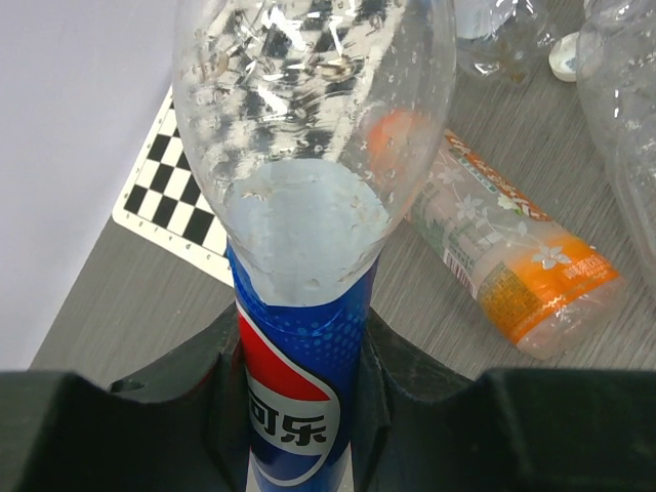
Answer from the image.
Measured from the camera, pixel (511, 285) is 22.3 cm away.
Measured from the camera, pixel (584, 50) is 26.6 cm away.
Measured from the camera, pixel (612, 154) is 24.1 cm away.
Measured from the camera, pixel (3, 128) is 49.6 cm away.
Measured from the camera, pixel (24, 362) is 62.3 cm away.
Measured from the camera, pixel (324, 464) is 10.8 cm away.
